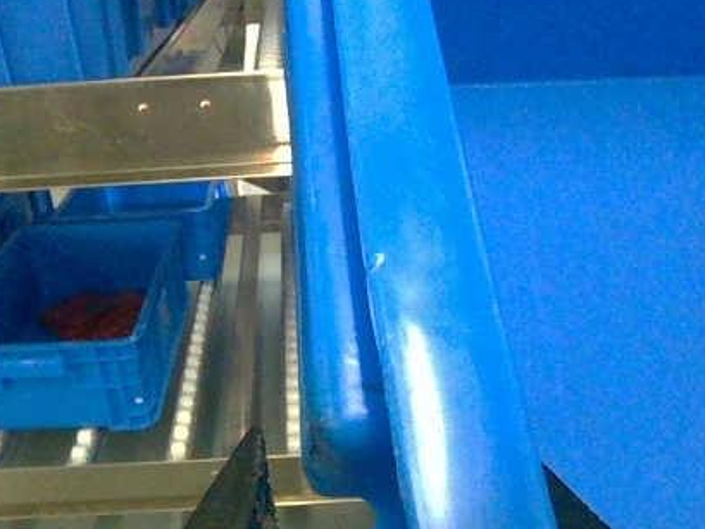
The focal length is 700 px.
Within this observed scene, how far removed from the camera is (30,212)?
1.434 meters

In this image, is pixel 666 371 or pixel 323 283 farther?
pixel 666 371

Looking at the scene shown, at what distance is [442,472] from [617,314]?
221 mm

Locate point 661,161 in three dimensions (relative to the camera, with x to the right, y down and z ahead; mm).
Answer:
(131, -44, 310)

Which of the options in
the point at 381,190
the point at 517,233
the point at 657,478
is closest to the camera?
the point at 381,190

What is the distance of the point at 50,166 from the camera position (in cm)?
63.0

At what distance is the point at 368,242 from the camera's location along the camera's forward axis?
0.089 meters

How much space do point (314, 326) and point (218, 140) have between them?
564 millimetres

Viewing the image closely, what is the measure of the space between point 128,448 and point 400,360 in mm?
1074

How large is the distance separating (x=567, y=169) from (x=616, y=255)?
4.3cm

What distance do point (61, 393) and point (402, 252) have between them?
1.008 metres

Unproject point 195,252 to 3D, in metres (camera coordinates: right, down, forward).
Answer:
(-0.316, -0.024, 1.382)

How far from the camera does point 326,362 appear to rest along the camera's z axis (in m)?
0.089

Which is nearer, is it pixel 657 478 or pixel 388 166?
pixel 388 166

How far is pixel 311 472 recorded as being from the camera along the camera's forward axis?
92mm

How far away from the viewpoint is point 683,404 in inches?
10.06

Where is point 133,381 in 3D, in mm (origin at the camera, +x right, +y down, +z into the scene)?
(-314, 168, 970)

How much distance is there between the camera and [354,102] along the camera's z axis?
0.103 metres

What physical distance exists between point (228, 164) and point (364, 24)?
54.4 cm

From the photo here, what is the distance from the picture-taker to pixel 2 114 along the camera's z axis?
1.982 feet

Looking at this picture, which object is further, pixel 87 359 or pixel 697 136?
pixel 87 359

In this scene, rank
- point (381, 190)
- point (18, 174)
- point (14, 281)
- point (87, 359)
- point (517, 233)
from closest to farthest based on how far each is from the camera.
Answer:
point (381, 190), point (517, 233), point (18, 174), point (87, 359), point (14, 281)

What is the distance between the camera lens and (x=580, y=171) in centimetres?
30.3
